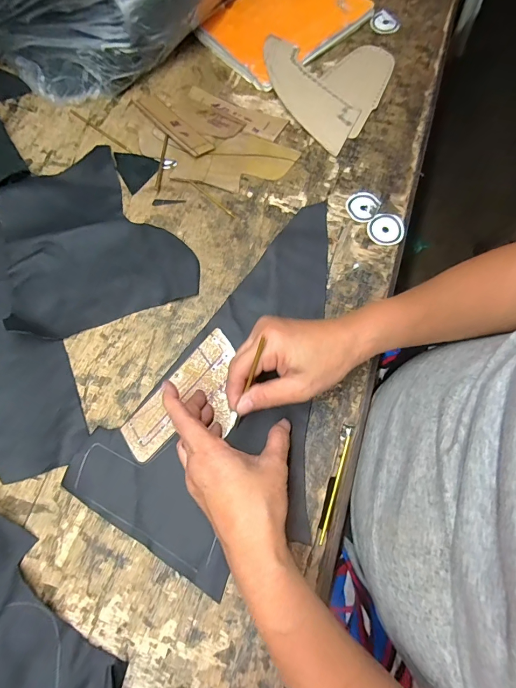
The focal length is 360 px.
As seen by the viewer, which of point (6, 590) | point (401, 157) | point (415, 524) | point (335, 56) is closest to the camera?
point (415, 524)

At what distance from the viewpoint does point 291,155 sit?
1.393ft

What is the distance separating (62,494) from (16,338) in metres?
0.154

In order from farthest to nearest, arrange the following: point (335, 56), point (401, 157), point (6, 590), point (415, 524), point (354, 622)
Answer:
point (335, 56), point (401, 157), point (354, 622), point (6, 590), point (415, 524)

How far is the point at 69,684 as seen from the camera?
27.3 cm

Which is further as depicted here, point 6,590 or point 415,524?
point 6,590

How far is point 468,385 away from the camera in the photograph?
0.918 feet

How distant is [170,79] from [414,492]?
538 millimetres

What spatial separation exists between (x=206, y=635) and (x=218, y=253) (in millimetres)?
343

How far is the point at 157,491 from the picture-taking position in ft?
1.039

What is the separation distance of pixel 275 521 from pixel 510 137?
5.880ft

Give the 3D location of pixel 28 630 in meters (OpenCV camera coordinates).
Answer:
(-0.177, 0.221, 0.281)

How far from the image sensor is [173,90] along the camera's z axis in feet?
1.498

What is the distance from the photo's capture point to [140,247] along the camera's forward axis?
38.1 cm

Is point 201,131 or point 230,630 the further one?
point 201,131

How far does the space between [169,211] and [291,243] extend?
141 millimetres

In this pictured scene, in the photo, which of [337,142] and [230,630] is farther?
[337,142]

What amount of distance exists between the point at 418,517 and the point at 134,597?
0.760 feet

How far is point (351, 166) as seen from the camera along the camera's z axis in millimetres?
422

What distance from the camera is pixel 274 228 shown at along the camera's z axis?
1.303ft

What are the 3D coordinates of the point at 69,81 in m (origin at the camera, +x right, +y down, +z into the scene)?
(-0.231, -0.323, 0.446)

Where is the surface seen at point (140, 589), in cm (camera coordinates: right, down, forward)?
(-9.6, 20.0, 29.7)

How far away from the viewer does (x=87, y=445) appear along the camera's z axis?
0.324m
